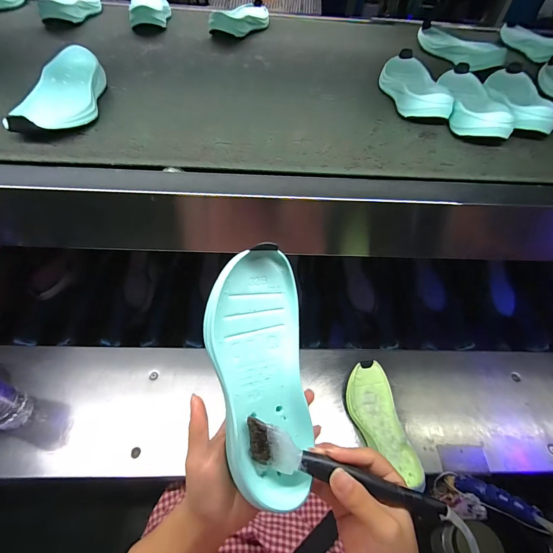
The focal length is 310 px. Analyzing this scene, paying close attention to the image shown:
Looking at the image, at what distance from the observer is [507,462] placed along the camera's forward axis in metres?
0.593

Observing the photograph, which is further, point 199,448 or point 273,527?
point 273,527

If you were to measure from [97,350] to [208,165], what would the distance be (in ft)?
1.565

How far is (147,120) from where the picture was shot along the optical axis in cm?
45.2

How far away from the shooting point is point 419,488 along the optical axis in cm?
52.0

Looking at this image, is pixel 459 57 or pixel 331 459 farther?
pixel 459 57

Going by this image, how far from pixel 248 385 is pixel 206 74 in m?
0.565

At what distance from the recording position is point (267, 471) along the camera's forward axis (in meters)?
0.270

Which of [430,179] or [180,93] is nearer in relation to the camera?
[430,179]

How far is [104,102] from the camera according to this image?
0.475 metres

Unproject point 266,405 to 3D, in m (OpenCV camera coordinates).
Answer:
(-0.009, 0.117, 0.283)

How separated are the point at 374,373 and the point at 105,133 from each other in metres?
0.622

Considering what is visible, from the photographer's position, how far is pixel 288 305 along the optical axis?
1.011 feet

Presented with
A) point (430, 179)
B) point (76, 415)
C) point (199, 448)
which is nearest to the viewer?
point (199, 448)

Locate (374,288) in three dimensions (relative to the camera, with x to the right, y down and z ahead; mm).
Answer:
(264, 32, 850)

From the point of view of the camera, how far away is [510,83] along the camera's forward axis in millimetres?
586

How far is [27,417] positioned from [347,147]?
728 mm

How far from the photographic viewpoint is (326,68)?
615 millimetres

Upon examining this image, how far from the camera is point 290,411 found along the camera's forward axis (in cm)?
28.6

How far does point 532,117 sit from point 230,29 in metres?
0.593

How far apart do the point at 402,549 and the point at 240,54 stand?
0.795 m

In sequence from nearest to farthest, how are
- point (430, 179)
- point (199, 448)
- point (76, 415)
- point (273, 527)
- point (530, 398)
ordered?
point (199, 448) < point (430, 179) < point (273, 527) < point (76, 415) < point (530, 398)

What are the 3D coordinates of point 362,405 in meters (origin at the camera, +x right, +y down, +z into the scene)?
(0.168, 0.254, 0.614)
